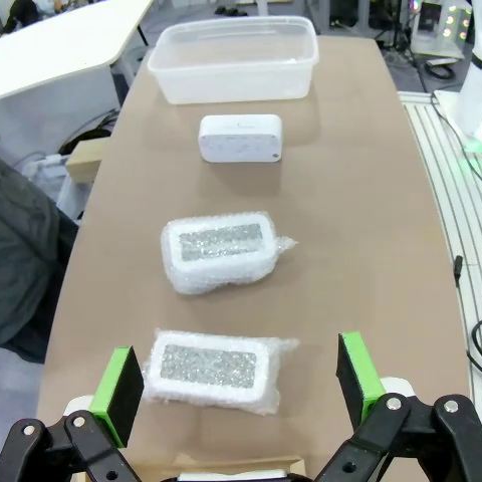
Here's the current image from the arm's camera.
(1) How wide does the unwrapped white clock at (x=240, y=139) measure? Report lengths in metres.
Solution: 0.081 m
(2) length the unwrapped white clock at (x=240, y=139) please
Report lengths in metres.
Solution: 0.133 m
